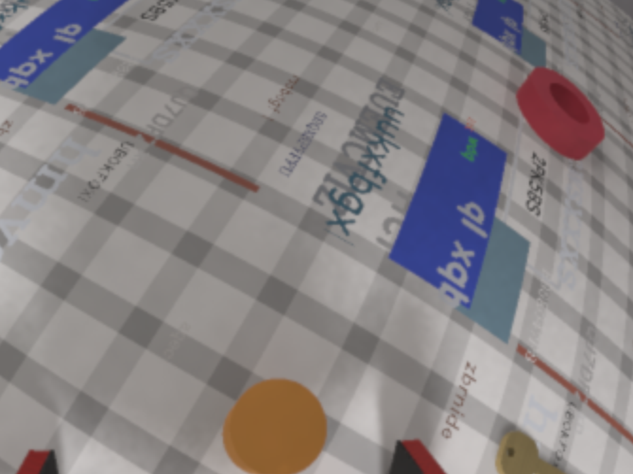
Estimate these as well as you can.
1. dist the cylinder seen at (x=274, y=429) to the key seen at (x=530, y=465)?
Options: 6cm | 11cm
11cm
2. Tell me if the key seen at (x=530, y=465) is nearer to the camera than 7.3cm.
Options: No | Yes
No
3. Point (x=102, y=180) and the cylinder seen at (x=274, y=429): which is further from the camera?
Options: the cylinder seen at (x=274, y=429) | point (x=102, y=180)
point (x=102, y=180)
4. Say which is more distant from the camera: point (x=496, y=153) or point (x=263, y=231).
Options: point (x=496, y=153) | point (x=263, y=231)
point (x=496, y=153)
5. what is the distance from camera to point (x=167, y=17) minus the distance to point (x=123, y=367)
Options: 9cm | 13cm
9cm
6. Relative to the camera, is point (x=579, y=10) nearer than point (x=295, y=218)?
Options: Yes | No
No
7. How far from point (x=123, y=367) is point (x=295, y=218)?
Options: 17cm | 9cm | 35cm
9cm
